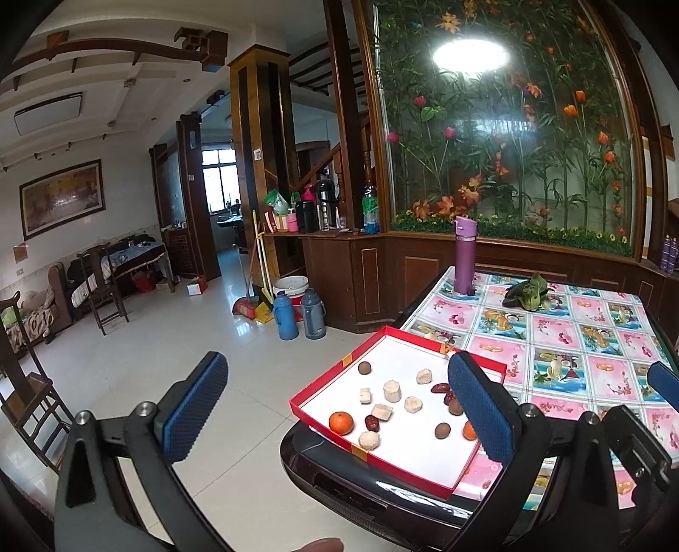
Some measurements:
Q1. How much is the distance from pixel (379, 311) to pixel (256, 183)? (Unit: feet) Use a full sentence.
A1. Pixel (379, 311) and pixel (256, 183) are 4.7 ft apart.

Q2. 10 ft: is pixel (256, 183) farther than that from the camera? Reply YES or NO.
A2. NO

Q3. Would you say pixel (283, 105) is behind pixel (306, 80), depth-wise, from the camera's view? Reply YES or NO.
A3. NO

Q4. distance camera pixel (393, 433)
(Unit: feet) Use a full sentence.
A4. The camera sees pixel (393, 433) at a depth of 1.0 ft.

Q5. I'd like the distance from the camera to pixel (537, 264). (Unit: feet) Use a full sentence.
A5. Relative to the camera, pixel (537, 264) sits at a depth of 3.7 ft.

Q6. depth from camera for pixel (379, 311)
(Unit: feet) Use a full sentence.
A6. The z-distance from the camera to pixel (379, 311) is 6.0 ft.

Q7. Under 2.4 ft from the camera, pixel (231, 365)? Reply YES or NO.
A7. NO

